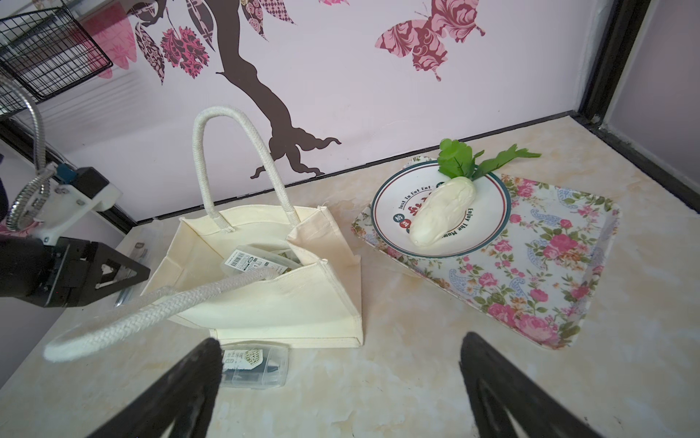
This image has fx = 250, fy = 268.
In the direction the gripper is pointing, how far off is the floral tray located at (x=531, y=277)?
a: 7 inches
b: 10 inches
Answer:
a
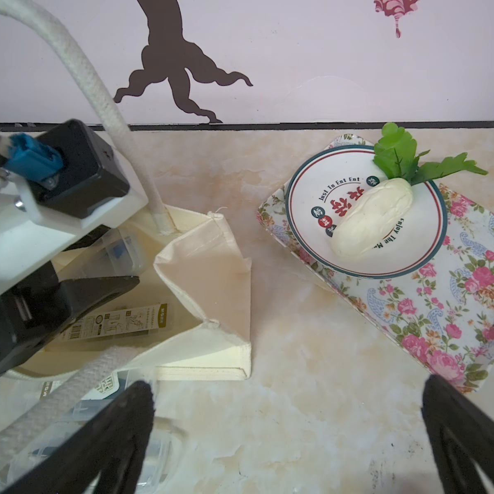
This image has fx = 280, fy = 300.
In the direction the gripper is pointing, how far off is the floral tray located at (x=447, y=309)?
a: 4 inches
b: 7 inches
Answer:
b
